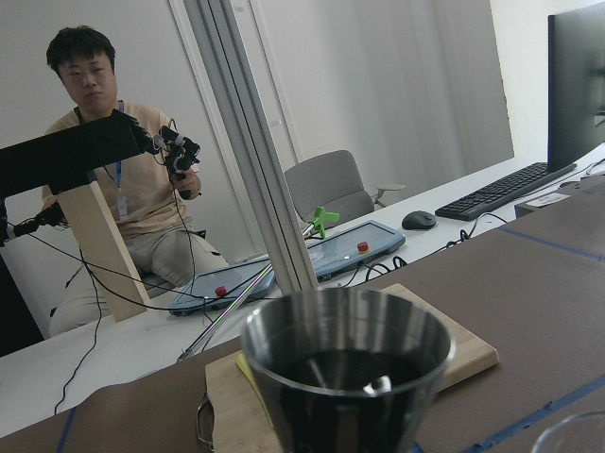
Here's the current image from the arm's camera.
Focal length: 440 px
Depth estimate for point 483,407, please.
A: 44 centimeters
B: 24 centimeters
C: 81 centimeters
A
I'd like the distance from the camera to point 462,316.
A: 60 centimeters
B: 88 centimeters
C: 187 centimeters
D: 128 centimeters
A
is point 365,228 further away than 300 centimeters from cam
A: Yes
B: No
B
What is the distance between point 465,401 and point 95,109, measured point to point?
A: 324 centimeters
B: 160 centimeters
B
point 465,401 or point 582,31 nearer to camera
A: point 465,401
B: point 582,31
A
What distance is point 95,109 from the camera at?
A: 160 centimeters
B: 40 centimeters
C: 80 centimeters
A
